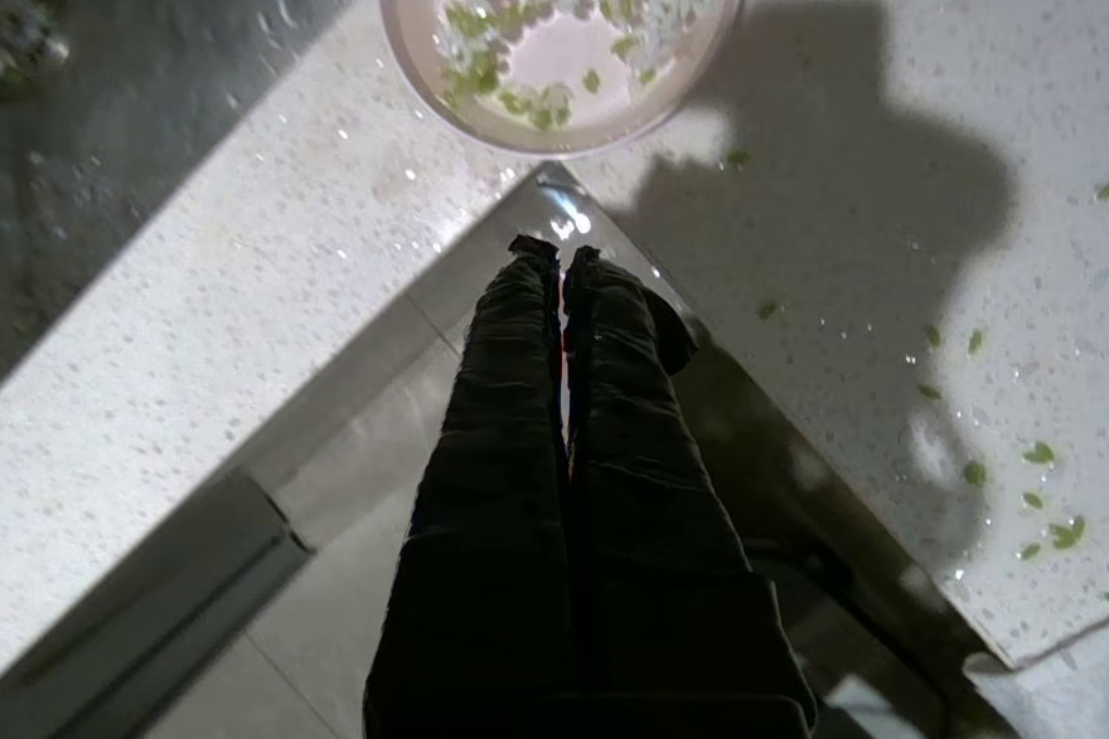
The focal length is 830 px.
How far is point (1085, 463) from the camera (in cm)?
29.4
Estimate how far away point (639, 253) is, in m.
0.32
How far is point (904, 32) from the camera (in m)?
0.28
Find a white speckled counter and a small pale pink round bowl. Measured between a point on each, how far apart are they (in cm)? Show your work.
White speckled counter: at (928, 259), depth ≈ 29.4 cm
Small pale pink round bowl: at (560, 11), depth ≈ 29.3 cm
Offset across the image ≈ 15.9 cm
Depth offset = 29.4 - 29.3 = 0.1 cm
Total distance = √(offset across the image² + depth offset²) = √(15.9² + 0.1²) = 15.9 cm
